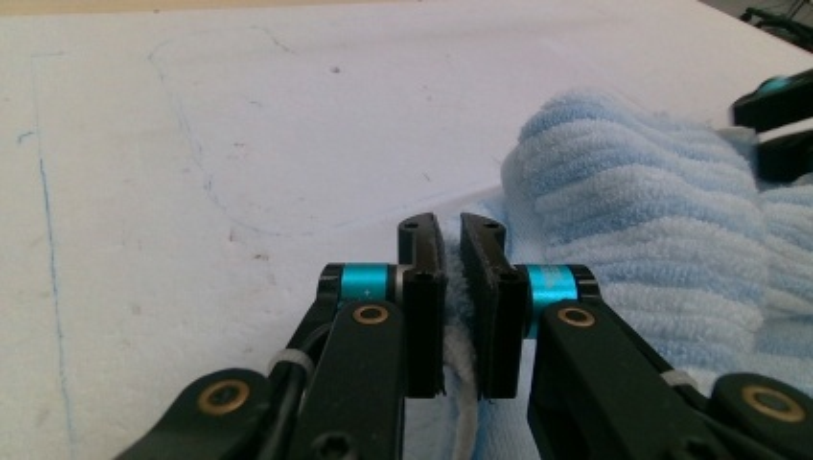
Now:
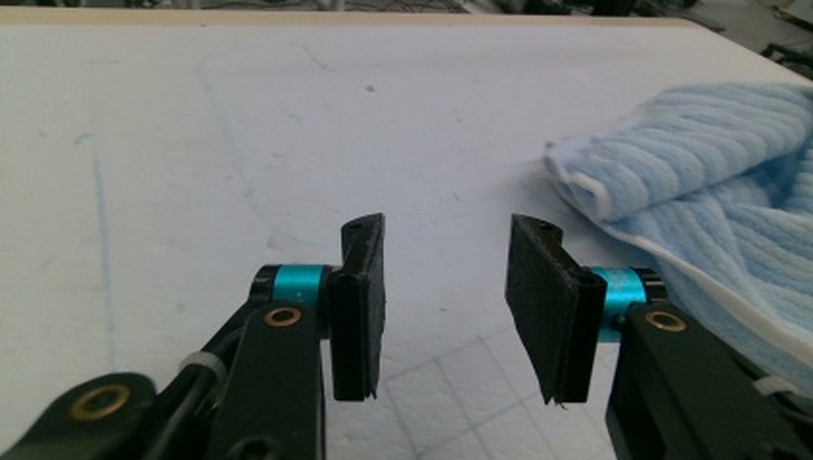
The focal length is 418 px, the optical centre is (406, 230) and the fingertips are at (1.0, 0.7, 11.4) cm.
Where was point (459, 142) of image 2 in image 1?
[429, 121]
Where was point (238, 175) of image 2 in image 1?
[197, 167]
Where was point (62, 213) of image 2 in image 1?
[4, 217]
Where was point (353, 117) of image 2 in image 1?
[318, 101]
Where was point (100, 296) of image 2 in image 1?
[48, 302]
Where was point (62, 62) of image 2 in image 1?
[1, 56]
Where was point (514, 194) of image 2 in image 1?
[487, 172]
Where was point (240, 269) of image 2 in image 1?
[200, 265]
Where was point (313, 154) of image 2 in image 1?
[276, 141]
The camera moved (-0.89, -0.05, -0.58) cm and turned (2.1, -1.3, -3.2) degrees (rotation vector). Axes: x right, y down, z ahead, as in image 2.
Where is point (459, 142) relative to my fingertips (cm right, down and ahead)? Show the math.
Same point in image 1: (429, 121)
Lens distortion: small
Corrected for the turn = (429, 121) rotated by (-2.1, 1.3, 3.2) degrees = (444, 139)
Parallax in x = 444 − 459 = -15 px
Pixels from centre = 444 − 406 = 38 px
Depth = (focal length × move right − pixels from centre × move ahead) ÷ parallax = (418 × (-0.89) − 38 × (-0.58)) ÷ (-15) = (-372.02 − (-22.04)) ÷ (-15) = -349.98 ÷ (-15) = 23.3 cm
Right of the camera = (x − centre x) × depth ÷ focal length = (459 − 406) × 23.3 ÷ 418 = 3.0 cm
Down from the camera = (y − centre y) × depth ÷ focal length = (142 − 230) × 23.3 ÷ 418 = -4.9 cm
From the fingertips = (right, down, depth) − fingertips = (3.0, -4.9, 23.3) − (1.0, 0.7, 11.4) = (2.0, -5.6, 11.9) cm
Would the fingertips close on that exact spot? no
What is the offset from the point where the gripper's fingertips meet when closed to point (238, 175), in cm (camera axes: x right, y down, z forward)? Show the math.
Same point in image 1: (197, 167)
Lens distortion: small
Corrected for the turn = (197, 167) rotated by (-2.1, 1.3, 3.2) degrees = (213, 172)
Parallax in x = 213 − 238 = -25 px
Pixels from centre = 213 − 406 = -193 px
Depth = (focal length × move right − pixels from centre × move ahead) ÷ parallax = (418 × (-0.89) − (-193) × (-0.58)) ÷ (-25) = (-372.02 − 111.94) ÷ (-25) = -483.96 ÷ (-25) = 19.4 cm
Right of the camera = (x − centre x) × depth ÷ focal length = (238 − 406) × 19.4 ÷ 418 = -7.8 cm
Down from the camera = (y − centre y) × depth ÷ focal length = (175 − 230) × 19.4 ÷ 418 = -2.6 cm
From the fingertips = (right, down, depth) − fingertips = (-7.8, -2.6, 19.4) − (1.0, 0.7, 11.4) = (-8.8, -3.3, 8.0) cm
Would the fingertips close on that exact spot? no
